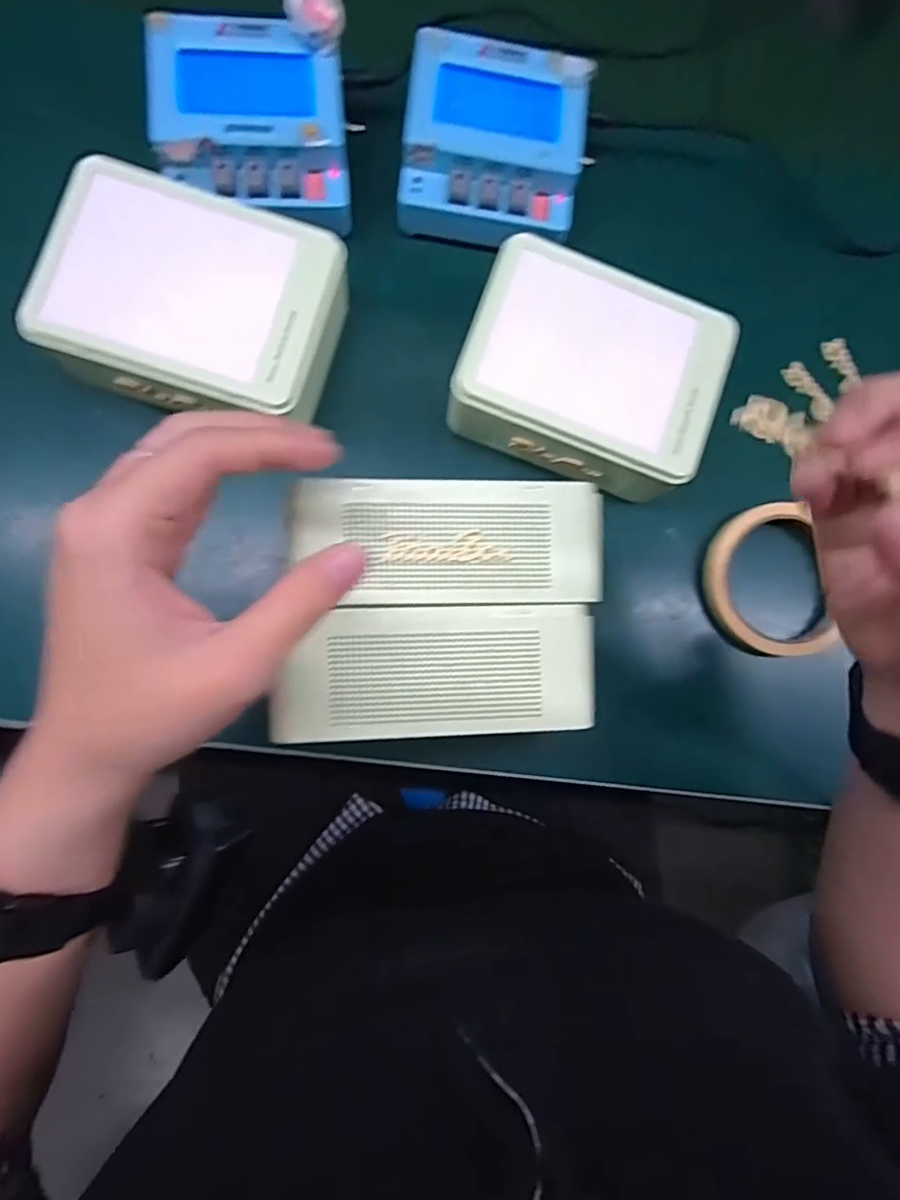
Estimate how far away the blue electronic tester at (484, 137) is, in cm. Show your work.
Edges: (506, 41), (476, 246)
Real size ≈ 12.4 cm
Size in pixels = √((506 − 476)² + (246 − 41)²) = 207 px
Focal length ≈ 580 px
Distance from the camera = focal length × real size ÷ size in pixels = 580 × 12.4 ÷ 207 = 34.7 cm
